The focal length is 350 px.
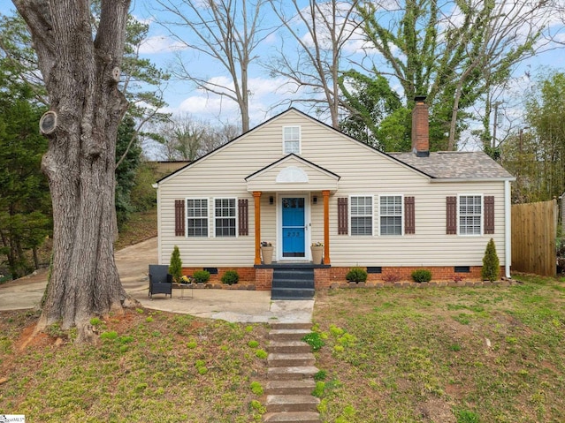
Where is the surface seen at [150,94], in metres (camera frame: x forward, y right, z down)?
(20.76, -7.80, -6.91)

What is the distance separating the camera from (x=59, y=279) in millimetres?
6658

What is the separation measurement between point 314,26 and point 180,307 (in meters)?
18.5

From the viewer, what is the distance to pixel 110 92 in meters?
7.19

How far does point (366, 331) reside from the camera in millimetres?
7088

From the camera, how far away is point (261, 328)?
7.15 meters

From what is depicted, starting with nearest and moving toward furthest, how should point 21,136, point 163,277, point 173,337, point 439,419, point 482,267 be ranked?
point 439,419, point 173,337, point 163,277, point 482,267, point 21,136

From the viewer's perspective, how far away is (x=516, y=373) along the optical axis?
6201 mm

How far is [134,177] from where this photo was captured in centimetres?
2577

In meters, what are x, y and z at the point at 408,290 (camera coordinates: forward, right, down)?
(10.61, 3.82, 2.38)

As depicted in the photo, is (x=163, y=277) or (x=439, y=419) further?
(x=163, y=277)

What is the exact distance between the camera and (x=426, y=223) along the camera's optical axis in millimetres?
11530

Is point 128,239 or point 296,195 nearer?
point 296,195

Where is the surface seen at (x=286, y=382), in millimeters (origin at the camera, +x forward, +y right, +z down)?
(5766, 58, 2820)

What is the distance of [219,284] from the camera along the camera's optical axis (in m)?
11.1

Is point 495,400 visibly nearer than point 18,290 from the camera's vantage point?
Yes

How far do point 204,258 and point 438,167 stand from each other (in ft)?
28.2

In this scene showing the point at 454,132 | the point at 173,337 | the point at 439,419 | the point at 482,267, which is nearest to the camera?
the point at 439,419

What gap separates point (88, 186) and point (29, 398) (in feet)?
12.0

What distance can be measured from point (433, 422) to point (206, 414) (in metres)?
3.38

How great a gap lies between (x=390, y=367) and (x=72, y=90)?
781cm

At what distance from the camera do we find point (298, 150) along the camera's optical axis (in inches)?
463

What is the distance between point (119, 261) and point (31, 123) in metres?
7.02
